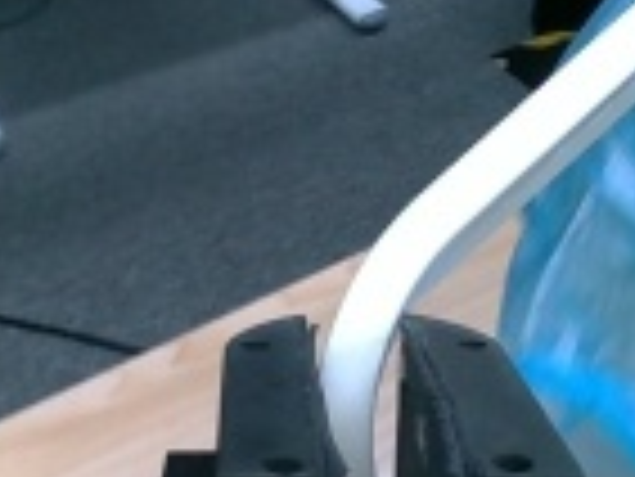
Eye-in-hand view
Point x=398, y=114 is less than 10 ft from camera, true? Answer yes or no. Yes
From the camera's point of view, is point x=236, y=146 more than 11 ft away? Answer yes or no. No
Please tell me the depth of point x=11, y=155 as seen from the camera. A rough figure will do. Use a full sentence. In this image, the depth of point x=11, y=155 is roughly 5 ft.
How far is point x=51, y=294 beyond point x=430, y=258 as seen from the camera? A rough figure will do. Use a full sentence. Point x=51, y=294 is farther from the camera than point x=430, y=258 by 4 ft.
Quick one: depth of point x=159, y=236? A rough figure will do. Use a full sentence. Looking through the camera, point x=159, y=236 is about 5 ft away.
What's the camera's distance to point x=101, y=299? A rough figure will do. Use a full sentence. Along the camera's viewing axis, point x=101, y=299 is 5 ft out.
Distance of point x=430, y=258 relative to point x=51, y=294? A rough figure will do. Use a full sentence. A string stretched from point x=51, y=294 to point x=430, y=258 would measure 4 ft.
